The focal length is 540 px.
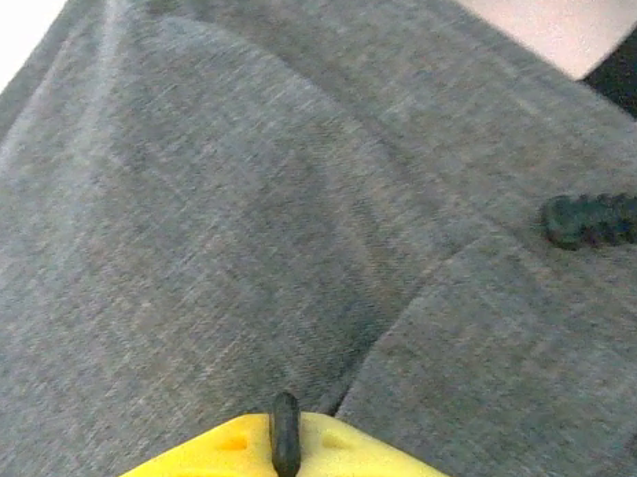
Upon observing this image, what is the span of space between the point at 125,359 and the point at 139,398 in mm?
12

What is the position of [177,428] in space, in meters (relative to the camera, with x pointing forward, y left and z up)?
(0.144, 0.039, -0.052)

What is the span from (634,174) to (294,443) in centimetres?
11.3

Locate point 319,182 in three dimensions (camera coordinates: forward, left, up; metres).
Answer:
(0.153, 0.000, 0.016)

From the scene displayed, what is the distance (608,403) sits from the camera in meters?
0.13

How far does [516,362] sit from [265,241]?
0.238 feet

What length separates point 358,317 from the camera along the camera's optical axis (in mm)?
149

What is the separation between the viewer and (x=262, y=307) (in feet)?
0.49

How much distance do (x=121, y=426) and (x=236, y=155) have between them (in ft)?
0.27

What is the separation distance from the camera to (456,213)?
5.82 inches

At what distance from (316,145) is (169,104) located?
0.04 m

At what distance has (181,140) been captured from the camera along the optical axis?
0.16 meters

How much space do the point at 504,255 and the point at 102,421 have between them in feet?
0.39

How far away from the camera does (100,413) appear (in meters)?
0.14

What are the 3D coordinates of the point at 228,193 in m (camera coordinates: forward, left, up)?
(0.154, 0.026, 0.013)

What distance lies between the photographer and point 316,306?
0.15m

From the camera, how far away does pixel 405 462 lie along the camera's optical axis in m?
0.07

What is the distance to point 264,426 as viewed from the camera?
86 mm
